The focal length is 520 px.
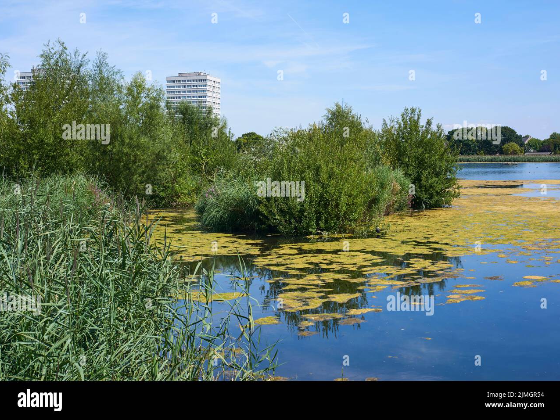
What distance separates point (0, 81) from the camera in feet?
84.9

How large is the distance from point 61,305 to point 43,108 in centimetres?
1568

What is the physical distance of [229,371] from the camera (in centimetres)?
508

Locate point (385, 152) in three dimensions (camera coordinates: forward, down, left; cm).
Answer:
(2268, -251, -457)

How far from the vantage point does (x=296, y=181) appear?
13.8 meters

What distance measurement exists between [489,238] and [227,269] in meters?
7.05

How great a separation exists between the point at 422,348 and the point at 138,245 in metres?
3.34

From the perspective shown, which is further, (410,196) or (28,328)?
(410,196)

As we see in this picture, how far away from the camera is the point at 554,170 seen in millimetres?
61445

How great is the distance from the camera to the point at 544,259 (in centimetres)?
1050

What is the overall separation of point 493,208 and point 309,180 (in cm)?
1003

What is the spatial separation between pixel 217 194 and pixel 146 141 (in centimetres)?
808

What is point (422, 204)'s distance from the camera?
2126 cm

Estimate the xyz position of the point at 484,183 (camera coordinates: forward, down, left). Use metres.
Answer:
(37.38, -1.88, -14.60)

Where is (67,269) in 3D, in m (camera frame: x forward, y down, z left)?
(5.31, 0.60, 2.16)

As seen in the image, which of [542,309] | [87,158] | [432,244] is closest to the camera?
[542,309]

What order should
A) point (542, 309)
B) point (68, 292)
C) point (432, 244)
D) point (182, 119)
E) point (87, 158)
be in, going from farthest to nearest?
point (182, 119)
point (87, 158)
point (432, 244)
point (542, 309)
point (68, 292)

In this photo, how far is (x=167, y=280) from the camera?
574 cm

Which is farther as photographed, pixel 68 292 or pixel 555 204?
pixel 555 204

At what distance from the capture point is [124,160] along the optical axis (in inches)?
884

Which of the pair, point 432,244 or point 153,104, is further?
point 153,104

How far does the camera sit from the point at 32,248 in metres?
5.79

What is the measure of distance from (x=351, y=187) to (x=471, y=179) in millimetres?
34129
